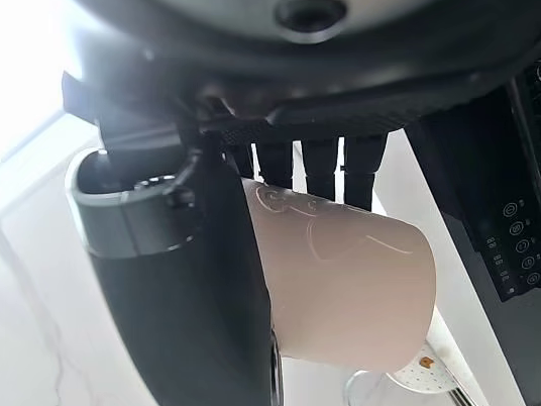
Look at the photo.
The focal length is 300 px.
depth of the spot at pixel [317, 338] 9.8 centimetres or so.
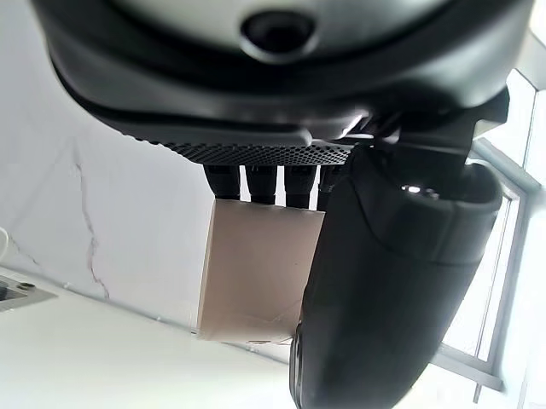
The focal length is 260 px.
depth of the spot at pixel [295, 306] 13.3 centimetres or so.
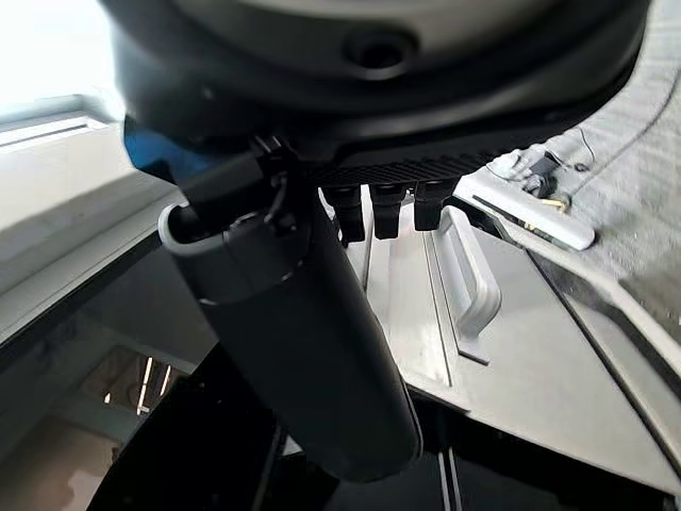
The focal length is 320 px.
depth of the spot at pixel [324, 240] 6.5 centimetres or so.
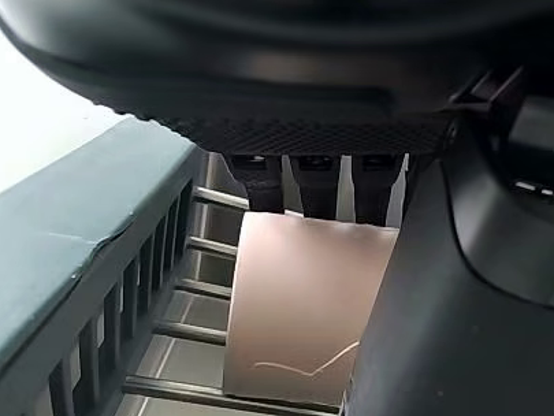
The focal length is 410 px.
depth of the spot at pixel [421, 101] 5.6 centimetres or so.
